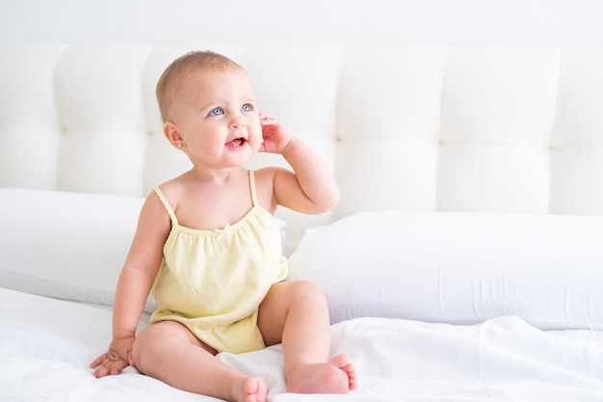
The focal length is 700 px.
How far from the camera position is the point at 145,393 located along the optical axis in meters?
1.03

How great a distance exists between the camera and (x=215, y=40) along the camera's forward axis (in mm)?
1988

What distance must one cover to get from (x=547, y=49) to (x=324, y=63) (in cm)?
52

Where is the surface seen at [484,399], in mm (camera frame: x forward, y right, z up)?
(930, 243, -264)

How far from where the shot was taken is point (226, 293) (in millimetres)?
1238

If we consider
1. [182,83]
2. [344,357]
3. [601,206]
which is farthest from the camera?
[601,206]

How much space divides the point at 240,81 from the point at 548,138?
774 mm

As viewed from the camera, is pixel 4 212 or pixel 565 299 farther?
pixel 4 212

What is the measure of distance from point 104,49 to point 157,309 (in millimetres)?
896

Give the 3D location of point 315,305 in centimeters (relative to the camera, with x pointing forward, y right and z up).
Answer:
(121, 2, -18)

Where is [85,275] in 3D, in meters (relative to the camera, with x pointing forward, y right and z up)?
(1.50, -0.46, -0.16)

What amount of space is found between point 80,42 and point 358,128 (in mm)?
970

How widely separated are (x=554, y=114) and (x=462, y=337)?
71 cm

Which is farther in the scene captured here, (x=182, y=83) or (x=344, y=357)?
(x=182, y=83)

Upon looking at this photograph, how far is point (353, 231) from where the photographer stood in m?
1.40

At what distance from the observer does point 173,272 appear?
1.25 m

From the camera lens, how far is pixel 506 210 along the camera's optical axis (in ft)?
5.20

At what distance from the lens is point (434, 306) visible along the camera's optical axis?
127 cm

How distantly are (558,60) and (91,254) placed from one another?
1.13 metres

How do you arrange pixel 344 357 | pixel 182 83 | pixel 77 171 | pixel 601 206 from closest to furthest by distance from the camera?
1. pixel 344 357
2. pixel 182 83
3. pixel 601 206
4. pixel 77 171

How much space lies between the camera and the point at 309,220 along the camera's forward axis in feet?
5.61

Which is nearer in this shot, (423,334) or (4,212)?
(423,334)

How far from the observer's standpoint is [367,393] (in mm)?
986
